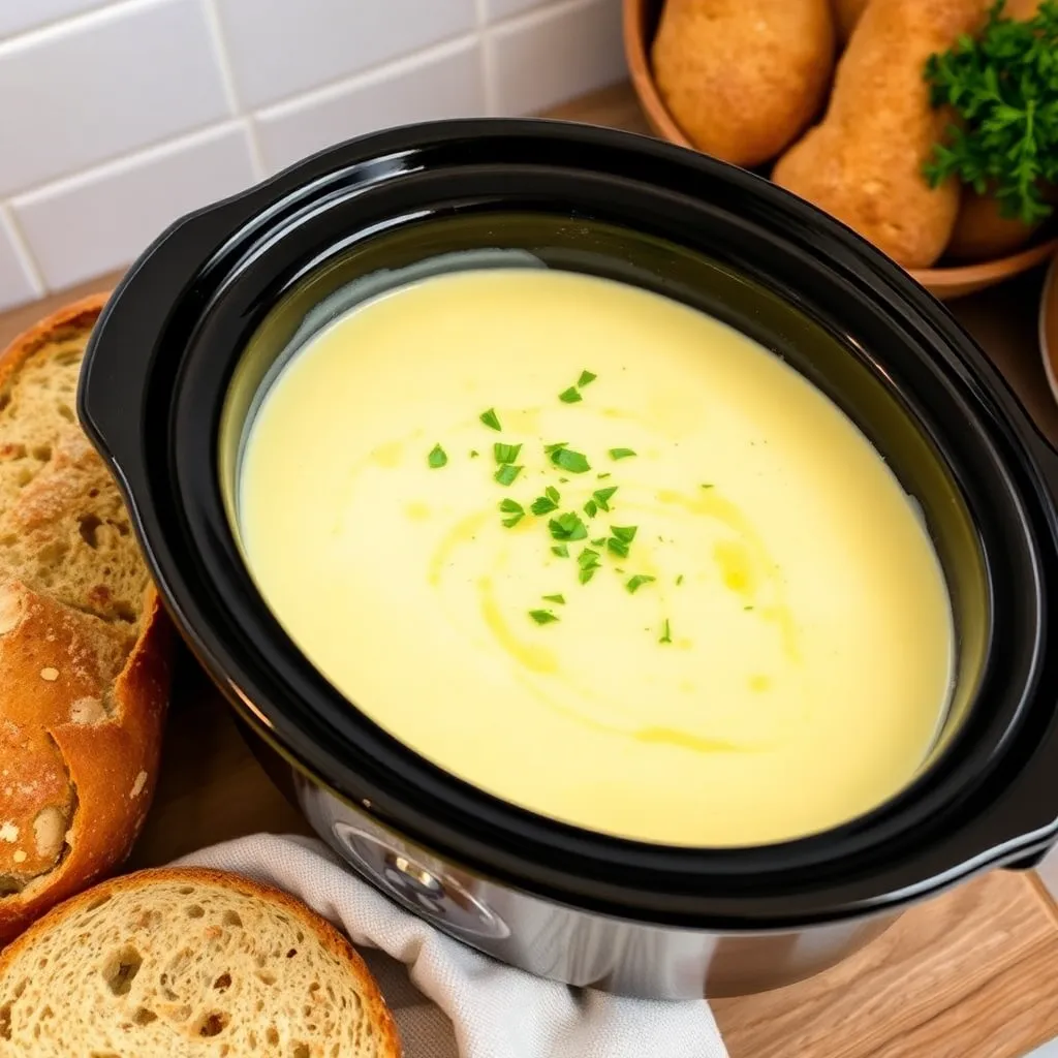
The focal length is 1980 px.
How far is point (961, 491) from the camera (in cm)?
66.5
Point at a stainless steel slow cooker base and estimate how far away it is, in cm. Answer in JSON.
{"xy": [569, 927], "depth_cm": 59.4}
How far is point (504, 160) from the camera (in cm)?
70.6
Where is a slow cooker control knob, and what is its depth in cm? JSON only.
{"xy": [416, 884], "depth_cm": 63.5}
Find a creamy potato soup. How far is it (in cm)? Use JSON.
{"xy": [599, 559], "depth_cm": 68.5}
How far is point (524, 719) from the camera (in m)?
0.649
